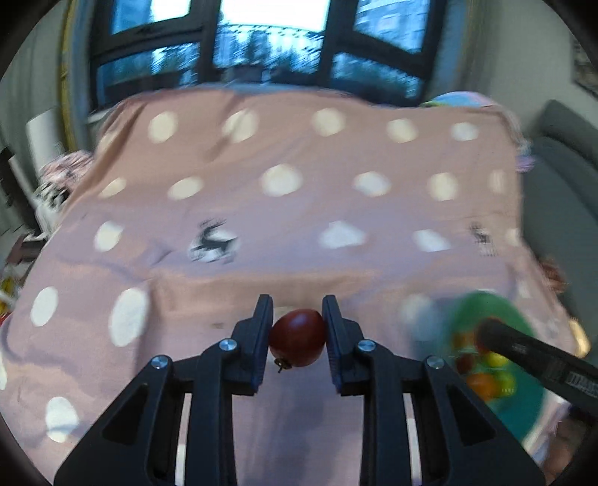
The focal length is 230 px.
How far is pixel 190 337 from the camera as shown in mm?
219

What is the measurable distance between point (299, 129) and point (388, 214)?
262 mm

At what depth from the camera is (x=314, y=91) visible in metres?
0.466

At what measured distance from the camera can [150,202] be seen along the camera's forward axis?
37.2 cm

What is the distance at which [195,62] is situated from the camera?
0.719 meters

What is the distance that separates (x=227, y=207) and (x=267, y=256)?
13.5cm

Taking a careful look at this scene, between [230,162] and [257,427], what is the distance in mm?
462

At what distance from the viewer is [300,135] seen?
1.509 feet

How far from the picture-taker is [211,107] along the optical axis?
0.410 meters

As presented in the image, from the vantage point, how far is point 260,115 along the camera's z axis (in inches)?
17.36

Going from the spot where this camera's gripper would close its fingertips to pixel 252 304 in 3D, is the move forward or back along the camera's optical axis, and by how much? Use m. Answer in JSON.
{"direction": "forward", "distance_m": 0.130}

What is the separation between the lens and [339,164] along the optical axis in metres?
0.469

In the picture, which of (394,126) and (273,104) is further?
(394,126)

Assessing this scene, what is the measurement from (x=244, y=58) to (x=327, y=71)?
0.422 m

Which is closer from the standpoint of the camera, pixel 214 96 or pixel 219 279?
pixel 219 279

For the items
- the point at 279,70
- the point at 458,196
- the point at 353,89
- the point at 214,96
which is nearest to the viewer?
the point at 214,96

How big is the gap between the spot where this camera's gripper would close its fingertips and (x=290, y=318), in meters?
0.030

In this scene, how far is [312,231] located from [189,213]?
214mm

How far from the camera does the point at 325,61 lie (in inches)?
33.17

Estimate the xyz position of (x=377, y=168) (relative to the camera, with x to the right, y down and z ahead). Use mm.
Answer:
(178, -176, 486)

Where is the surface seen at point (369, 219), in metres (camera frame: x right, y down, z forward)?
(0.128, -0.046, 0.406)

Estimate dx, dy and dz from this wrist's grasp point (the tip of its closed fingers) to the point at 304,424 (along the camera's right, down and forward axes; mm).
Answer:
(5, 134, 37)

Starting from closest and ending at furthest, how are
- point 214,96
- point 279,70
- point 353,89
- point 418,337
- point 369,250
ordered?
1. point 418,337
2. point 369,250
3. point 214,96
4. point 279,70
5. point 353,89

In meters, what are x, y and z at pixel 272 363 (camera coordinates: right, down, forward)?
(-0.028, 0.123, 0.213)

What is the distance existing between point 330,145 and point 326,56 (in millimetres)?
773

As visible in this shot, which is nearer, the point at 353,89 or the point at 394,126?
the point at 394,126

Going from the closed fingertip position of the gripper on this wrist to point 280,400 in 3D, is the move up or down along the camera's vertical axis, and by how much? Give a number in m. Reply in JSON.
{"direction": "down", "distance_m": 0.116}
